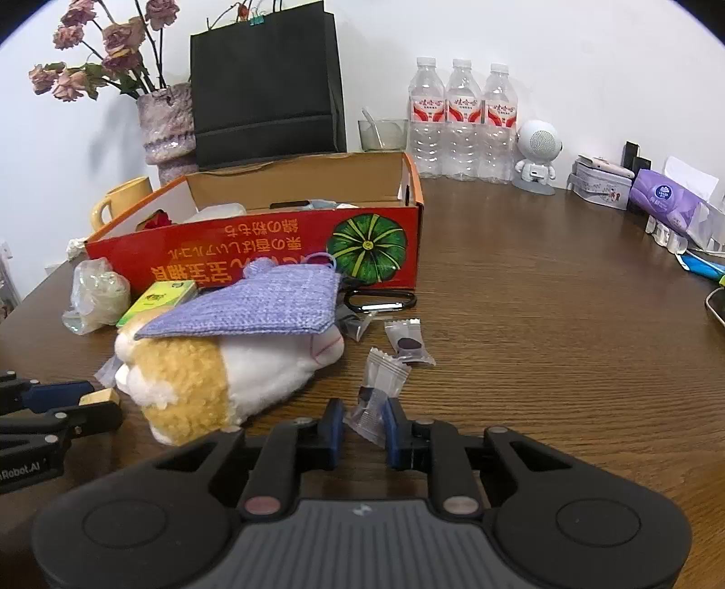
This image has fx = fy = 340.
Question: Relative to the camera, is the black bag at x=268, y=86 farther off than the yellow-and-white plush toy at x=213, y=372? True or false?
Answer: True.

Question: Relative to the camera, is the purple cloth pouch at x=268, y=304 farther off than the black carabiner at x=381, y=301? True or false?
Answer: False.

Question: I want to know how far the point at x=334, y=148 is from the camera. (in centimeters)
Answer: 48.1 cm.

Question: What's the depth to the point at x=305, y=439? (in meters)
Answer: 0.094 m.

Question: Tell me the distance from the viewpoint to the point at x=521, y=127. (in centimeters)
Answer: 47.0 cm.

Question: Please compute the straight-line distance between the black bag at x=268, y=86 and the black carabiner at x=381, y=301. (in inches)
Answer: 17.1 in.

